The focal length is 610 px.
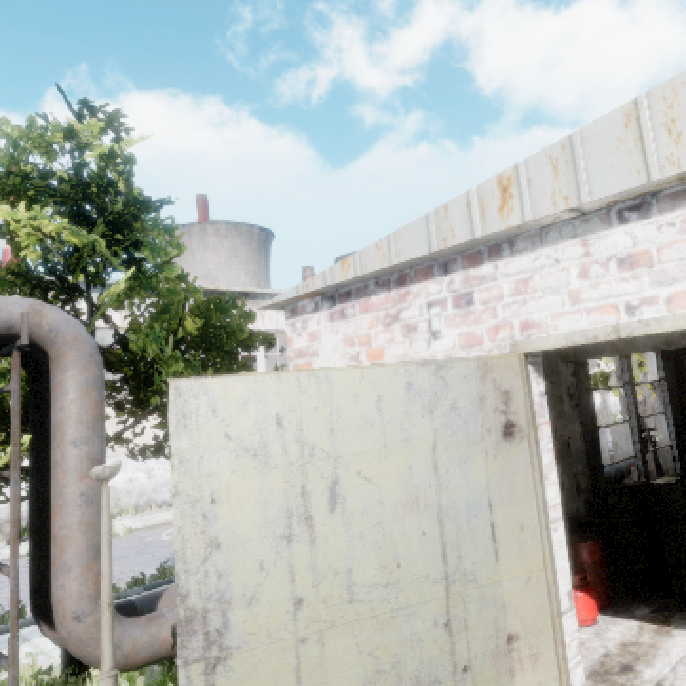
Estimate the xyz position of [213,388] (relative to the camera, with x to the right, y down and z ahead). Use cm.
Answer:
(-83, 29, 423)

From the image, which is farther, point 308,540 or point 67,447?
point 67,447

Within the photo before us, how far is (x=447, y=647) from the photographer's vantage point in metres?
4.53

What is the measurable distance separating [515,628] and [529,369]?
2006mm

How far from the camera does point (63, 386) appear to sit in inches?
316

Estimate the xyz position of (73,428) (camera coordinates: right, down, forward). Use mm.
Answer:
(-3208, 994, 7985)

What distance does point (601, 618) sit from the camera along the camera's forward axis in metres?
9.21

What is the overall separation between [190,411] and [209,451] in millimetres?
288

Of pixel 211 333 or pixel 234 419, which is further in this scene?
pixel 211 333

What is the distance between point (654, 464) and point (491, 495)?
49.8 feet

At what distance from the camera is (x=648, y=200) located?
4.19m

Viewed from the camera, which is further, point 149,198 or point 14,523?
point 149,198

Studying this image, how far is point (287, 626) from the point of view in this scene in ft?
13.8

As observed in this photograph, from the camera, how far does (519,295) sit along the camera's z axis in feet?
16.8

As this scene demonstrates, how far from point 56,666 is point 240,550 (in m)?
8.71

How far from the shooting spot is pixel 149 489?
28238 mm

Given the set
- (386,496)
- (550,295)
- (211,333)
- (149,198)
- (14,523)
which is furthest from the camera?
(211,333)

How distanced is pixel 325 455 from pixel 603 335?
7.47 ft

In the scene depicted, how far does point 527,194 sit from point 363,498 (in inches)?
106

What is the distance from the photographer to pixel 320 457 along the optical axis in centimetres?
440

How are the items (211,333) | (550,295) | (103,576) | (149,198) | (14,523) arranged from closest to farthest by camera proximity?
(550,295) < (103,576) < (14,523) < (149,198) < (211,333)

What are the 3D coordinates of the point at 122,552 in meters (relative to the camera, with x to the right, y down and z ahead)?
(-6.50, 6.22, 20.05)

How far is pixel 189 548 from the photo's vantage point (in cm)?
408
